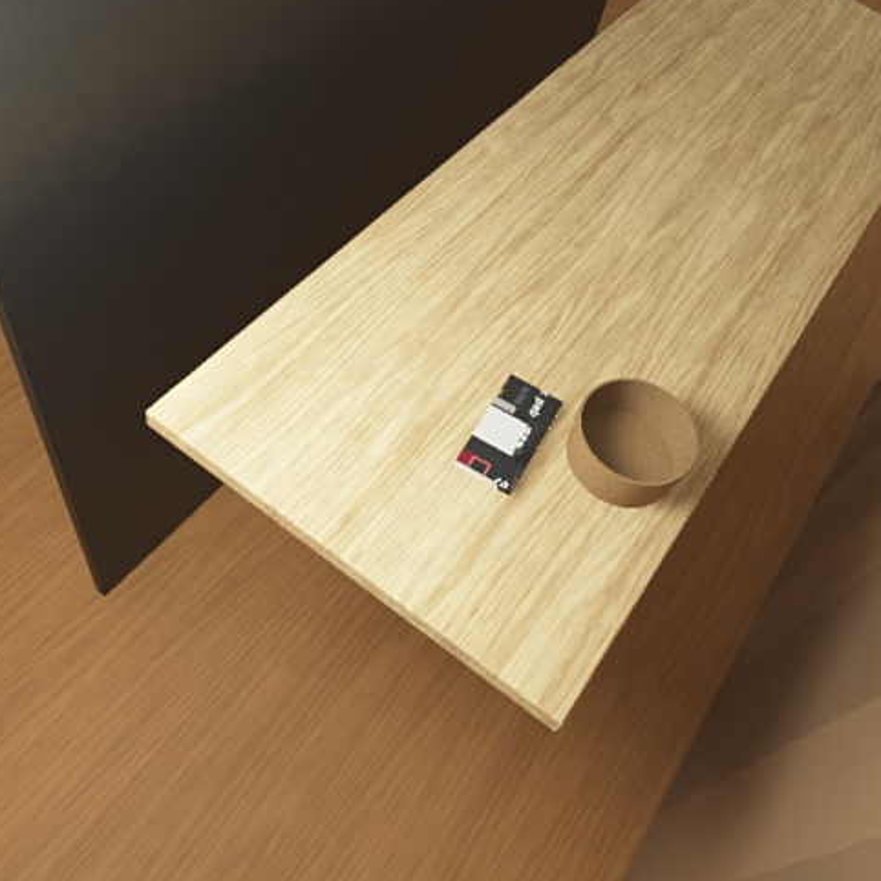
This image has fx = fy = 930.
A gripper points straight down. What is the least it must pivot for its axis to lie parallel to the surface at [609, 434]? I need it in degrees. 90 deg
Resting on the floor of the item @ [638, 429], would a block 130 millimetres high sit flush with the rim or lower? Nope
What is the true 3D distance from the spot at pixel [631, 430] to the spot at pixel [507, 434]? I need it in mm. 157 millimetres
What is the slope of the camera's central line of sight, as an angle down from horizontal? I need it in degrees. 58 deg
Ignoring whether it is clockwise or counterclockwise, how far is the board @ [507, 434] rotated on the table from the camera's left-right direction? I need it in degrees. 61 deg
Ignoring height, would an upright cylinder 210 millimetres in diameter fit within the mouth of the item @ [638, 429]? Nope
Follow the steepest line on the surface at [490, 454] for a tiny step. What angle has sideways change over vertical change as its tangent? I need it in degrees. 90 deg
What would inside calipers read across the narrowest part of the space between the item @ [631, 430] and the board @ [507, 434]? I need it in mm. 22 millimetres
